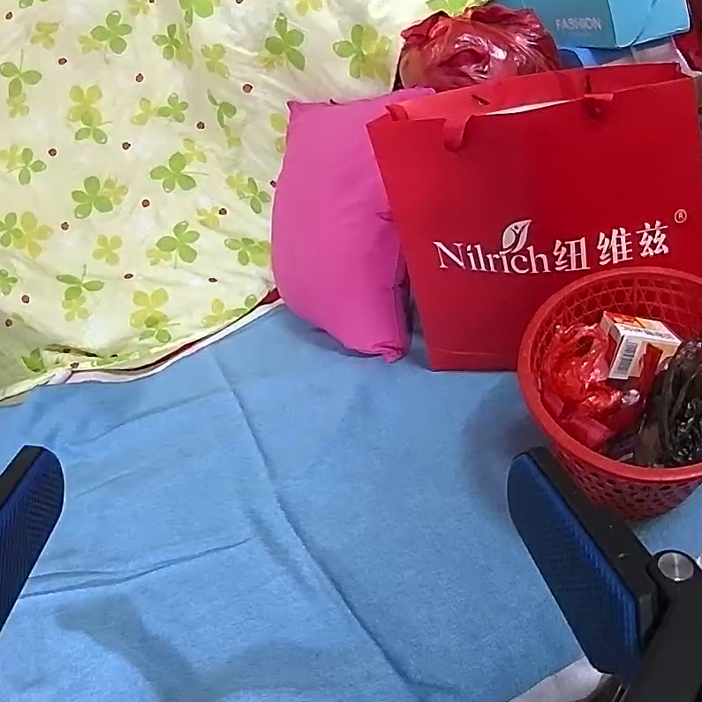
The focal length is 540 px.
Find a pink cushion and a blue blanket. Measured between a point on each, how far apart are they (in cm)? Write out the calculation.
Pink cushion: pixel (338, 267), depth: about 78.7 cm
Blue blanket: pixel (284, 578), depth: about 50.3 cm
Offset in the image plane: about 34.0 cm
Depth offset = 78.7 - 50.3 = 28.4 cm
Distance = sqrt(offset in the image plane^2 + depth offset^2) = sqrt(34.0^2 + 28.4^2) = 44.3 cm
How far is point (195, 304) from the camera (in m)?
1.188
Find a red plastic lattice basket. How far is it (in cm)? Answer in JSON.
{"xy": [687, 303], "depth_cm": 44.1}
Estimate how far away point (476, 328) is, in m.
0.619
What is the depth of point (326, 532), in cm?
54.1
